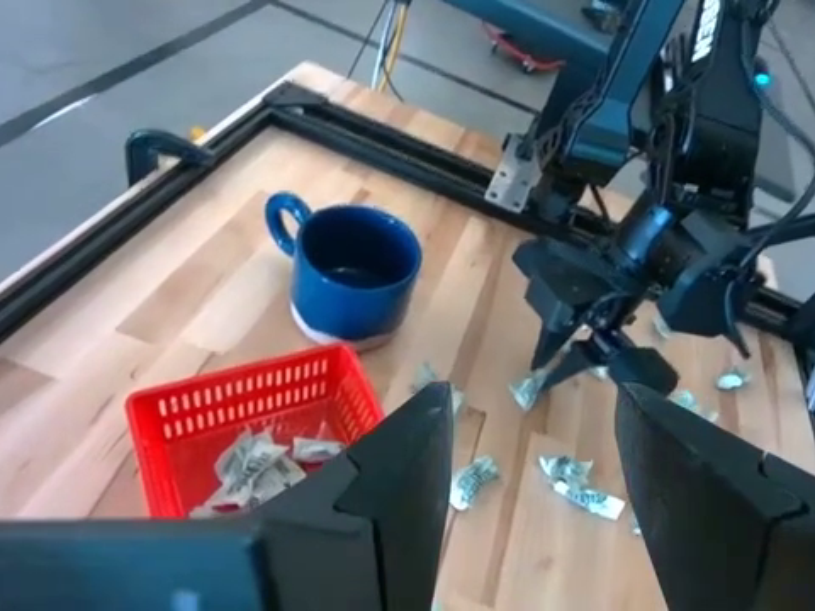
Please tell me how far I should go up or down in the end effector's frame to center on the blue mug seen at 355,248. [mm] The up/down offset of the blue mug seen at 355,248 from the tool axis, in the gripper's own frame, is 65 mm down.
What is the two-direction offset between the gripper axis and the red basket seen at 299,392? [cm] Move the gripper 15.8 cm left and 15.2 cm down.
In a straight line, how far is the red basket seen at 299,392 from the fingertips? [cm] The red basket seen at 299,392 is 36.0 cm away.
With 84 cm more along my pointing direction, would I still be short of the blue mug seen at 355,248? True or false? False
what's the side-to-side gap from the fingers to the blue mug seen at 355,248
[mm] 134 mm left, approximately.
